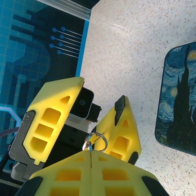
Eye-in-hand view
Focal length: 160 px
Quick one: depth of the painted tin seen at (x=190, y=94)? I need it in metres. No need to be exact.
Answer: Roughly 0.19 m.
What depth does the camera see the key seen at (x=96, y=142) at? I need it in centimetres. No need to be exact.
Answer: Roughly 14 cm.
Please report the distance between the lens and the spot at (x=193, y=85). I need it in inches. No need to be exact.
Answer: The spot at (x=193, y=85) sits about 7 in away.
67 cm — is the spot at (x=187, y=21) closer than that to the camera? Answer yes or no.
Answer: yes
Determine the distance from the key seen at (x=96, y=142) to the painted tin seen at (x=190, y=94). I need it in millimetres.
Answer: Roughly 125 mm in a straight line.
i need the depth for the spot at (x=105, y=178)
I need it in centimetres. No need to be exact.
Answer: Close to 7 cm.
